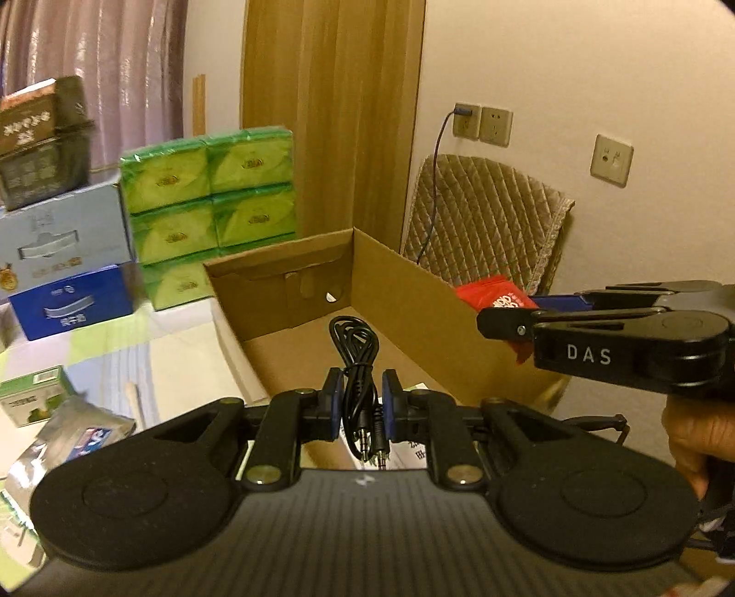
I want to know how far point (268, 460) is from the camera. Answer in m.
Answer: I'd estimate 0.064 m.
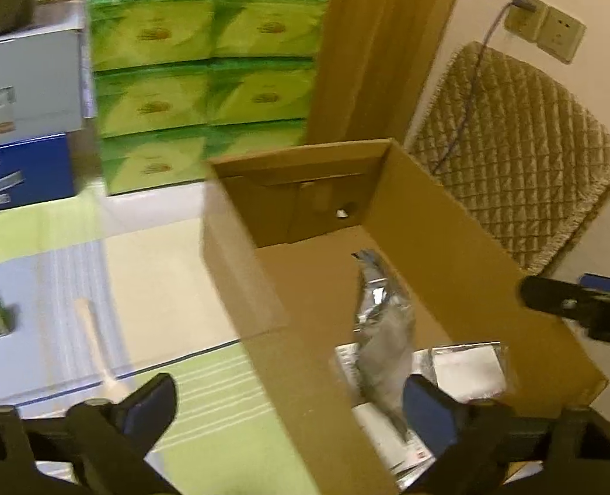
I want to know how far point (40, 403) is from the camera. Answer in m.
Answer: I'd estimate 0.303 m.
